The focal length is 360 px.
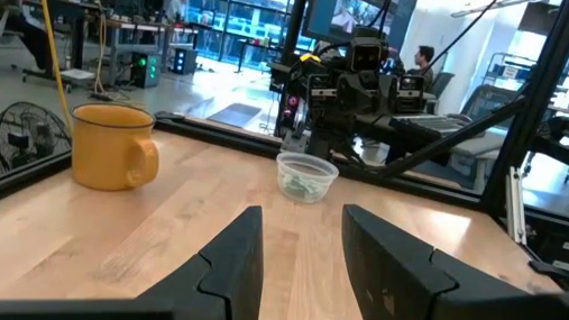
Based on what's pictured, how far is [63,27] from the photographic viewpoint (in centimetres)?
418.6

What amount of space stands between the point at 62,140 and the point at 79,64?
3.62 m

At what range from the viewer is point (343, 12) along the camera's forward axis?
1327mm

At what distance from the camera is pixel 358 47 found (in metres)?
0.60

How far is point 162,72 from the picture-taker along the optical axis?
569.7 centimetres

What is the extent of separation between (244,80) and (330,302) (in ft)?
17.28

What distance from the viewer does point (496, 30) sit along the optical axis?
4826 mm

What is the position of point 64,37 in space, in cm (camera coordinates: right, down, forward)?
(-282.3, -157.0, 446.1)

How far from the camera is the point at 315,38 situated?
127.1cm

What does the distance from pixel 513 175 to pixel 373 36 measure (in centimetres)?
38.4

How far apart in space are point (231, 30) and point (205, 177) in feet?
16.72

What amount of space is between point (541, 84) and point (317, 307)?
2.013ft

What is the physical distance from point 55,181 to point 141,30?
5.23 m

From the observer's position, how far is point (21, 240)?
34.8 cm

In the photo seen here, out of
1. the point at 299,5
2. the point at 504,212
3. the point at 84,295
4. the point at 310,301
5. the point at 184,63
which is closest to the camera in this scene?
the point at 84,295

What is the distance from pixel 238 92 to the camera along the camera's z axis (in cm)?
562.2

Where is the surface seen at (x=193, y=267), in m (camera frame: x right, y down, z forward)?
(-0.017, 0.020, 0.067)

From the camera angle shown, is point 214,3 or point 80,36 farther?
point 214,3

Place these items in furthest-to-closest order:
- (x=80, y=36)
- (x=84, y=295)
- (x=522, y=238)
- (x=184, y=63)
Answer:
(x=184, y=63) > (x=80, y=36) > (x=522, y=238) > (x=84, y=295)

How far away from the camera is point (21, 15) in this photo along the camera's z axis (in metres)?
4.06

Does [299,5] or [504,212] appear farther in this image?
[299,5]

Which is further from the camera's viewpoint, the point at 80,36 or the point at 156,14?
the point at 156,14

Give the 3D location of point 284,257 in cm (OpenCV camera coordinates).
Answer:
(-0.1, 11.5, 43.3)
